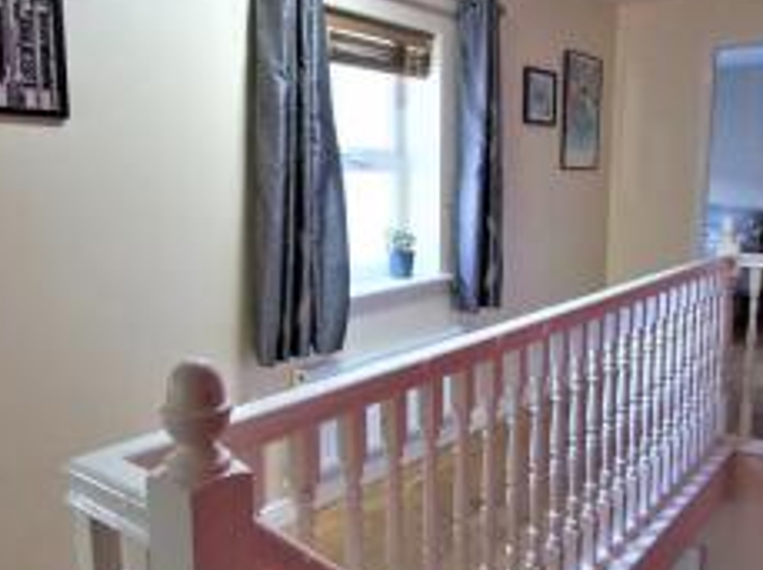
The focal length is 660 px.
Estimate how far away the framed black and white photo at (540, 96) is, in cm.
349.1
